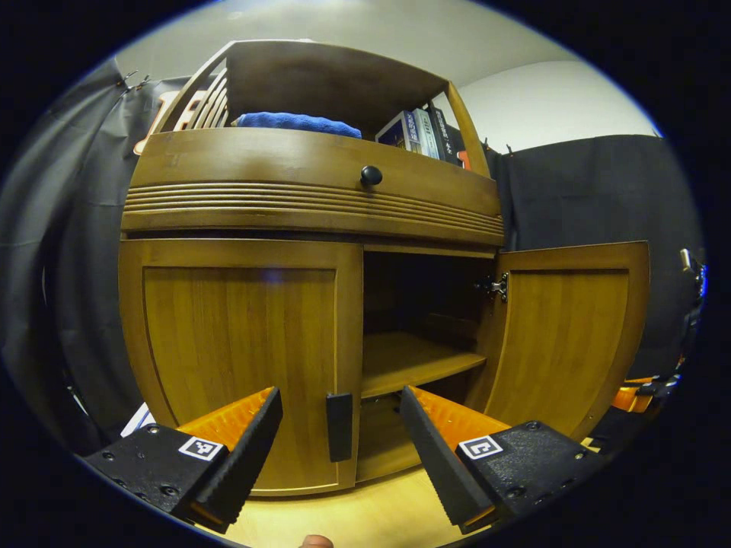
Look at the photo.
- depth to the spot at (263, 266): 22.5 cm
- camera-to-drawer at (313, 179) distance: 24.5 cm
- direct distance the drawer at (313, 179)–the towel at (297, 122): 12.2 cm
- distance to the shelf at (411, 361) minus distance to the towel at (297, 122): 12.4 cm
